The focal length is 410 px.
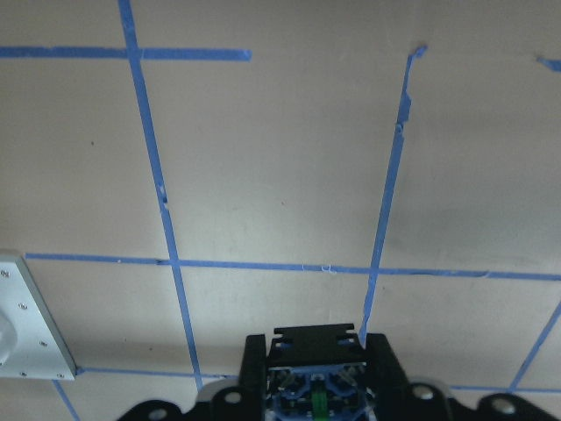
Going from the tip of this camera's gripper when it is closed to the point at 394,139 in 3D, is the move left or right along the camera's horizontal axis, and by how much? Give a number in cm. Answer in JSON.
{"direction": "right", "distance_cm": 9.2}

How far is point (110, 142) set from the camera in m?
0.40

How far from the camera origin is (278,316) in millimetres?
538

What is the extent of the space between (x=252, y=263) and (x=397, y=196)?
185 millimetres

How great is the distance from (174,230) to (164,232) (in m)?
0.01

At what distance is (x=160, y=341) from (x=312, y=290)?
0.24 m

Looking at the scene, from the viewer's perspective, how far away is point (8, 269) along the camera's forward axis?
0.49 m

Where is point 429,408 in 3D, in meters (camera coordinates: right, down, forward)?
(0.037, 0.051, 0.105)

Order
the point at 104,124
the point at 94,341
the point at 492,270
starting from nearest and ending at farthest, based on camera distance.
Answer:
1. the point at 104,124
2. the point at 492,270
3. the point at 94,341

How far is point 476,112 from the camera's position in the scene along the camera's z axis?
0.36 meters

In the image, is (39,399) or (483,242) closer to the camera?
(483,242)

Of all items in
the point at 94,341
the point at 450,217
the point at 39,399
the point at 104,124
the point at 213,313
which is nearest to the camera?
the point at 104,124

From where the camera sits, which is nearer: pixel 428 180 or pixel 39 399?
pixel 428 180

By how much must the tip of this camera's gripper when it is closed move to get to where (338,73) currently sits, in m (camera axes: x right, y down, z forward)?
(0.035, -0.176, 0.190)

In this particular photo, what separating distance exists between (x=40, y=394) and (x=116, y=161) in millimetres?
516

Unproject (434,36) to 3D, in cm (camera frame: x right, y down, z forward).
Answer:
(12.2, -14.1, 32.9)

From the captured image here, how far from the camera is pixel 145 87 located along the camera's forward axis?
1.200 ft

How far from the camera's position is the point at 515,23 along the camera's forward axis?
1.051ft

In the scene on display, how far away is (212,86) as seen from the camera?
36.2 cm

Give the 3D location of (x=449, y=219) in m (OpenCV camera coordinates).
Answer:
(0.176, 0.011, 0.434)

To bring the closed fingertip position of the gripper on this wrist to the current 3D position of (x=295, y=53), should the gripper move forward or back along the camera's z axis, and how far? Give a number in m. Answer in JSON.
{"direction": "forward", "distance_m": 0.182}

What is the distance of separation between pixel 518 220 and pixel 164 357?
507 mm

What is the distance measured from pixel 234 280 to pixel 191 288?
0.191 feet

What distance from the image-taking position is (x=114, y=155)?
1.339 ft

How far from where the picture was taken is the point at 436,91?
35.5 centimetres

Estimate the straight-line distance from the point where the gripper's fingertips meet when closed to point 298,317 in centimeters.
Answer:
38.7
